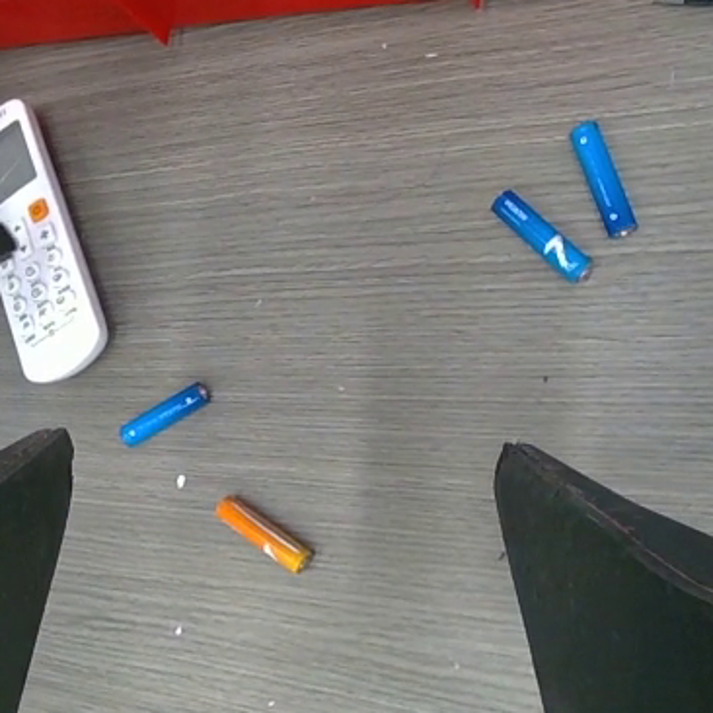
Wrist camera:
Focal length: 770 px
### Is the gripper going to be short of the slim white plastic remote control even after moving 300 millimeters in the direction it points? Answer in JSON.
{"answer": false}

### Is the gripper going to be short of the blue cylindrical battery at (511, 207) even after moving 70 millimeters in the direction it points? Answer in JSON.
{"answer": true}

### Is the slim white plastic remote control leftward or rightward of the gripper? Answer in JSON.
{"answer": "left"}

### How far left or right of the fingertips is the blue cylindrical battery at (511, 207) in mm? Answer in JSON. Count right as positive.
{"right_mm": 81}

